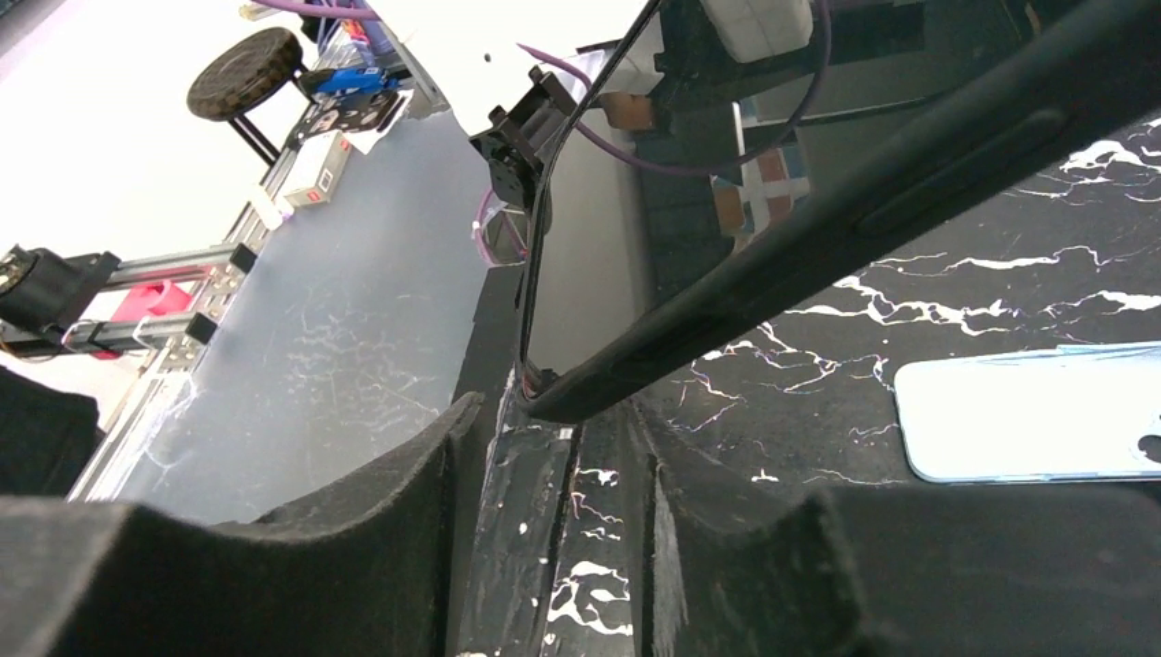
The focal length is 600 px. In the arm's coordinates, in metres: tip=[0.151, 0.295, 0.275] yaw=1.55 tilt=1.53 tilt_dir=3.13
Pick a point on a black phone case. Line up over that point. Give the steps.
Black phone case: pixel (1074, 85)
Where the gripper would land: (721, 618)
Error right in the picture ≈ 0.078 m
Error up in the picture ≈ -0.036 m, after correcting for the viewing angle (in raw pixels, the point is above the landing spot)
Picture right, in the arm's axes = (cos(yaw), sin(yaw)) = (cos(1.55), sin(1.55)) = (0.021, 1.000)
Picture up, in the arm's axes = (-sin(yaw), cos(yaw)) = (-1.000, 0.021)
Move = error right × picture right + error up × picture up = 0.078 × (0.021, 1.000) + (-0.036) × (-1.000, 0.021) = (0.038, 0.077) m
Goal = tip + move = (0.151, 0.295) + (0.038, 0.077) = (0.189, 0.372) m
Length of the move = √(0.038² + 0.077²) = 0.086 m
Lined up before moving (within 0.02 m)? 0.086 ≥ 0.02, so no
